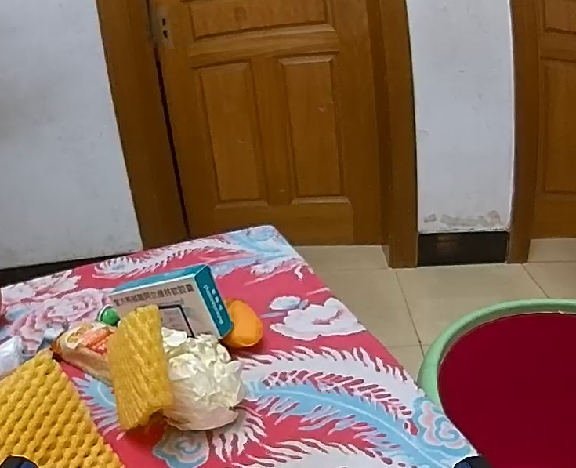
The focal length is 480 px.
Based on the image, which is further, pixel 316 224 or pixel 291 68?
pixel 316 224

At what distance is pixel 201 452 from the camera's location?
0.248 m

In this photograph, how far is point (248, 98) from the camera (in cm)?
177.7

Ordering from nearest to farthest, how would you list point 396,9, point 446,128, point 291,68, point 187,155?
point 396,9 → point 446,128 → point 291,68 → point 187,155

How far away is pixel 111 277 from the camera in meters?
0.500

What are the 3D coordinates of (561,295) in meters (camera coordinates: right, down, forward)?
(0.923, 0.166, 1.440)

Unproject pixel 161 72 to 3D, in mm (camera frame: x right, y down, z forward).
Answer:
(-471, -640, 1771)

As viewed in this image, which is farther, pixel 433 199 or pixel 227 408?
pixel 433 199

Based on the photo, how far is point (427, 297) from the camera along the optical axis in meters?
1.499

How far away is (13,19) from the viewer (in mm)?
1411

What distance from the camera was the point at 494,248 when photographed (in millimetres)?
1657

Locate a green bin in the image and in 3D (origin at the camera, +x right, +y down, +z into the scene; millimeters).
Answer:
[575, 404], at (297, 157, 408)

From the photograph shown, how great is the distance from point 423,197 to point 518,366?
124.7 centimetres

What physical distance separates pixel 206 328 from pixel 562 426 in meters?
0.382

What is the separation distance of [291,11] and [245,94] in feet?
1.188

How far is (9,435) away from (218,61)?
1.710 metres

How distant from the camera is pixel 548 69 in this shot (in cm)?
161.3

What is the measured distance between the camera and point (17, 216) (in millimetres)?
1687
